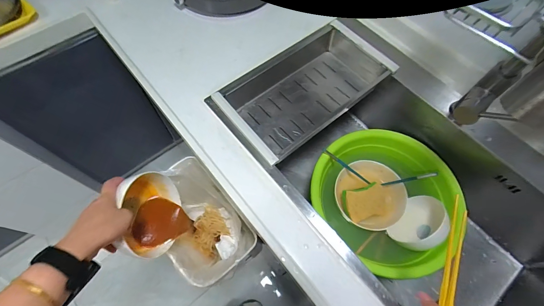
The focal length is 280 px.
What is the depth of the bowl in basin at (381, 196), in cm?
63.7
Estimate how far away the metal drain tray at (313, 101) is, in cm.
64.3
